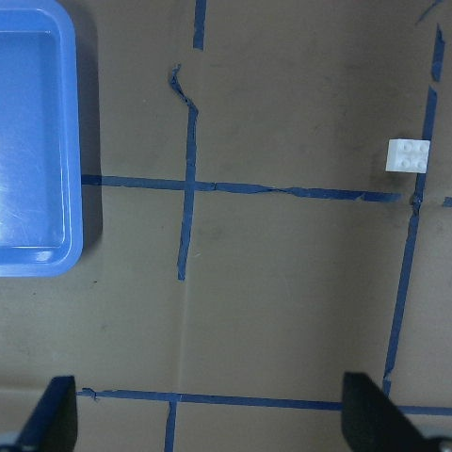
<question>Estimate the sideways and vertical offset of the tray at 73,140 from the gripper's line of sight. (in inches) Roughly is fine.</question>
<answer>The horizontal and vertical correction to target the tray at 73,140 is 4 inches to the left and 5 inches up.</answer>
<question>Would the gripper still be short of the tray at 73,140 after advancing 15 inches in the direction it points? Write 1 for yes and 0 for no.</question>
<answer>0</answer>
